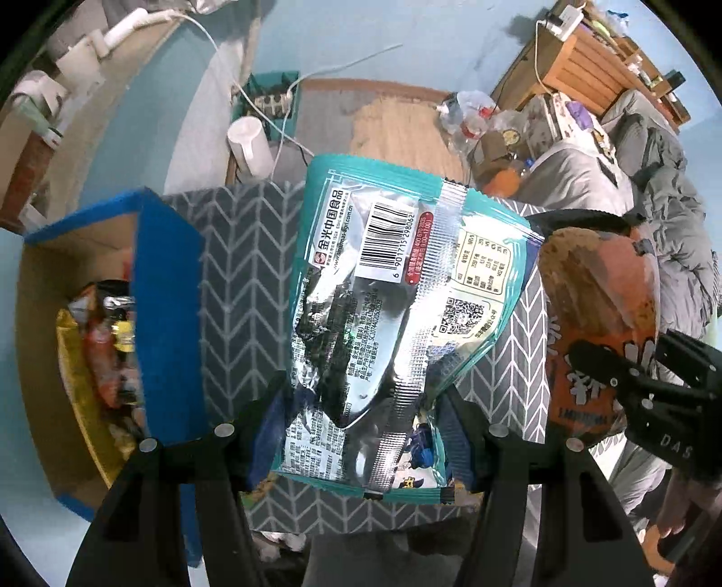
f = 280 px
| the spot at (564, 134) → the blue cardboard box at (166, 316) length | 1.210 m. |
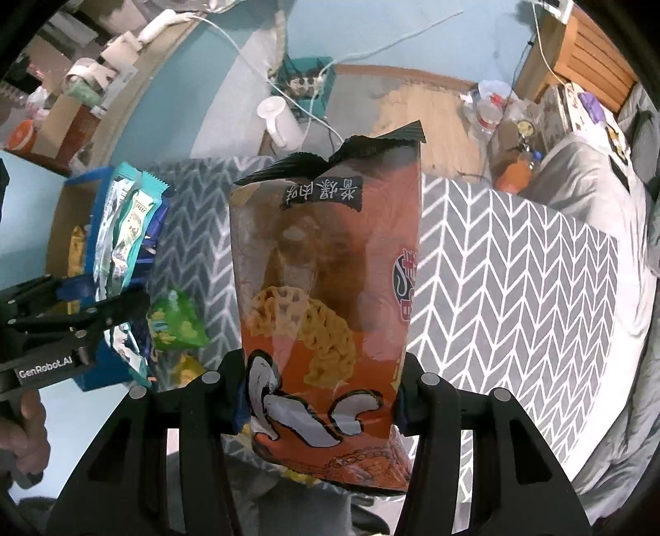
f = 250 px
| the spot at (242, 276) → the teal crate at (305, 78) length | 1.325 m. |
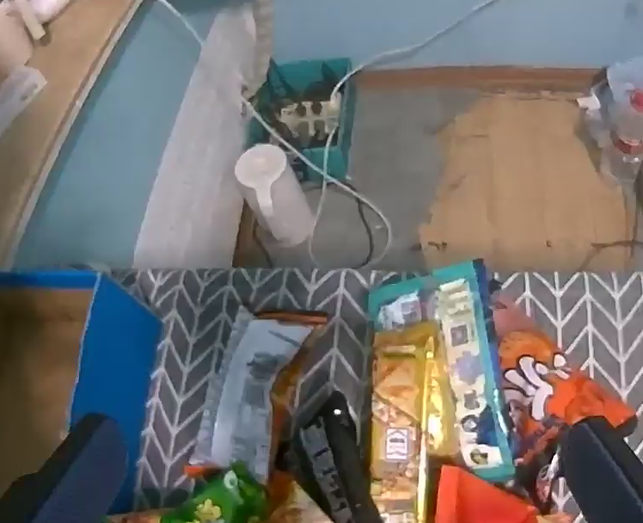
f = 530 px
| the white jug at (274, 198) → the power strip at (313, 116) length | 0.385 m. |
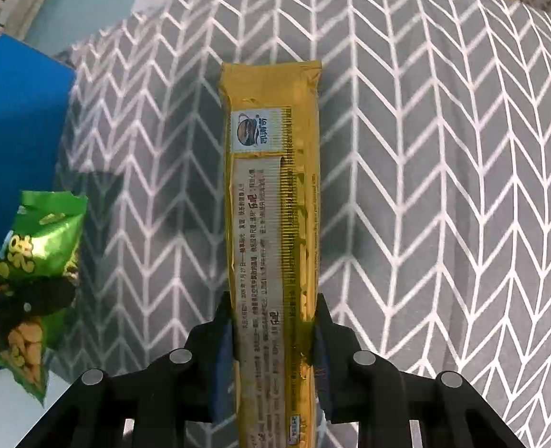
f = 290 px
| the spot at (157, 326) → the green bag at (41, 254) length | 0.092 m. |
